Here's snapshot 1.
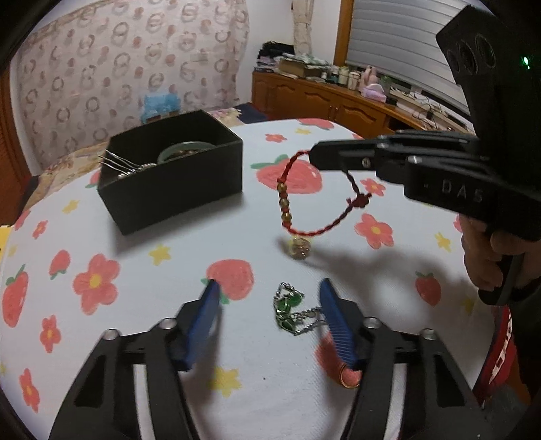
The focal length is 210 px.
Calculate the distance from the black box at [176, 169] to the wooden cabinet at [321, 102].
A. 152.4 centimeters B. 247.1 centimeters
A
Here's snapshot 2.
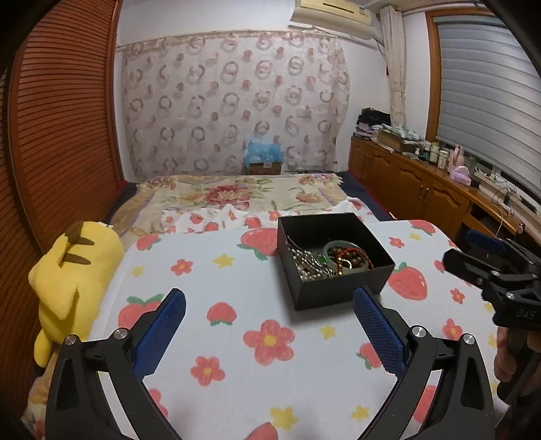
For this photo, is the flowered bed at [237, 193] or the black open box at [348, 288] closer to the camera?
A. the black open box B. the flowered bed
A
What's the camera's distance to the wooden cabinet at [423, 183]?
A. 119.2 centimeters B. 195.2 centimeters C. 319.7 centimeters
A
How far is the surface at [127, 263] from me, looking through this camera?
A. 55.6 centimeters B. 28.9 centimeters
B
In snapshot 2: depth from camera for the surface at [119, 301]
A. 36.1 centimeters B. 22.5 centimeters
B
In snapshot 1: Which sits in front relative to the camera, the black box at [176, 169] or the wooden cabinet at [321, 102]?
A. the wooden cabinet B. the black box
B
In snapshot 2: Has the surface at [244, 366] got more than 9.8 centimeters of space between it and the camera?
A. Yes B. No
A
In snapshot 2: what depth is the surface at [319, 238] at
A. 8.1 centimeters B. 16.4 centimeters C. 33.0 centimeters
C
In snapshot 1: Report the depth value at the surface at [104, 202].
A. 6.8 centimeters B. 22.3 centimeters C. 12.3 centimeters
C
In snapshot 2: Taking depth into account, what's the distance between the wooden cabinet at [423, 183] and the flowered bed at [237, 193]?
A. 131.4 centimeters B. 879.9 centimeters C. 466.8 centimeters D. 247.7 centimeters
A
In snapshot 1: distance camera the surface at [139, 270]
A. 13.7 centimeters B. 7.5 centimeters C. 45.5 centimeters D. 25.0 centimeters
A
